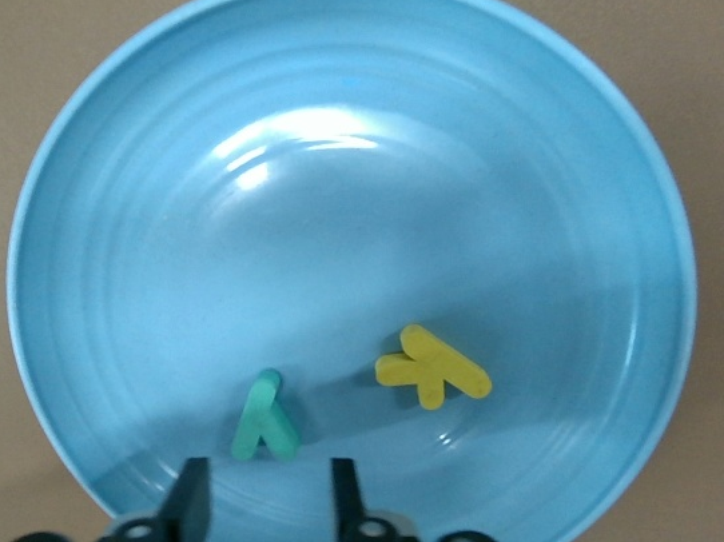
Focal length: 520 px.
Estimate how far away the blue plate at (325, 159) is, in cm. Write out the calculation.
Actual size ≈ 19.1 cm
Edge pixels: (12, 337), (686, 220)
Size in pixels = sqrt((686 - 12)^2 + (337 - 220)^2) = 684 px
Distance from the camera = focal length * actual size / size in pixels = 520 * 19.1 / 684 = 14.5 cm
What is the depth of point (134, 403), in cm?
17.4
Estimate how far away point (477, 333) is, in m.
0.16
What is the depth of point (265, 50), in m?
0.14
